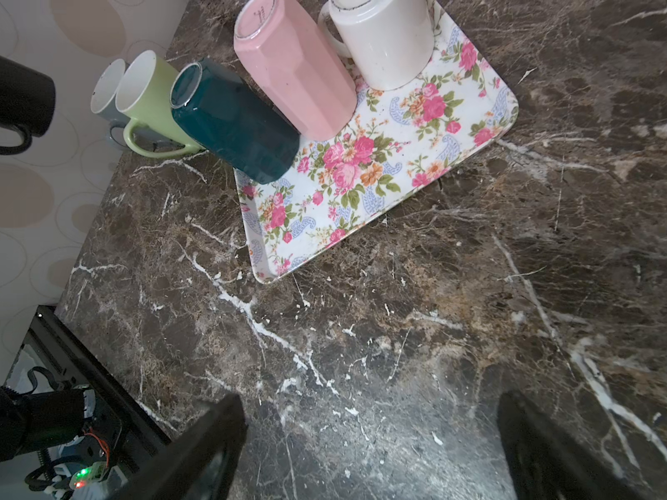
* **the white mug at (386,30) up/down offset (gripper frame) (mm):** 136 up
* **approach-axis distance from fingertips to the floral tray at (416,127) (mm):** 236
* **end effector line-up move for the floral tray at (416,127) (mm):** 46 right, 62 up
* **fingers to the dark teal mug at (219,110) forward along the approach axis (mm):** 224
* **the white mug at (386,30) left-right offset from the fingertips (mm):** 15 right
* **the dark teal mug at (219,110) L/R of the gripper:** left
